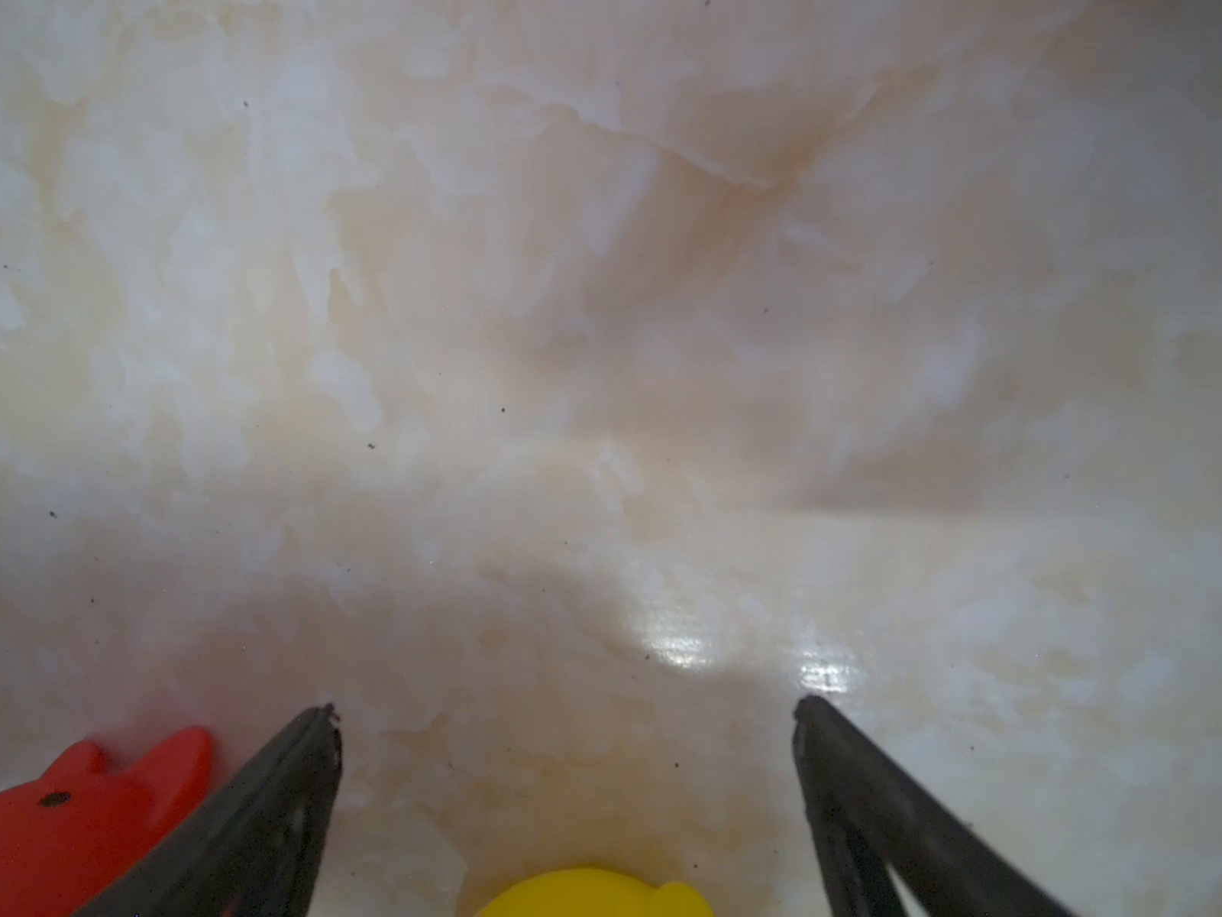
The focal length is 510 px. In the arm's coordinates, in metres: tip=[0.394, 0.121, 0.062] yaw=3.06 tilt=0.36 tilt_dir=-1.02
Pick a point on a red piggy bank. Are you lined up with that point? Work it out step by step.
Red piggy bank: pixel (33, 827)
Where the gripper would land: (607, 600)
Gap right in the picture: about -0.159 m
Gap up in the picture: about -0.063 m
Picture right, in the arm's axes = (cos(yaw), sin(yaw)) = (cos(3.06), sin(3.06)) = (-0.997, 0.082)
Picture up, in the arm's axes = (-sin(yaw), cos(yaw)) = (-0.082, -0.997)
Move = gap right * picture right + gap up * picture up = -0.159 * (-0.997, 0.082) + (-0.063) * (-0.082, -0.997) = (0.164, 0.050) m
New position = tip + move = (0.394, 0.121) + (0.164, 0.050) = (0.558, 0.171) m
Length of the move = sqrt(0.164^2 + 0.050^2) = 0.171 m
Lined up (within 0.02 m)? 0.171 >= 0.02, so no
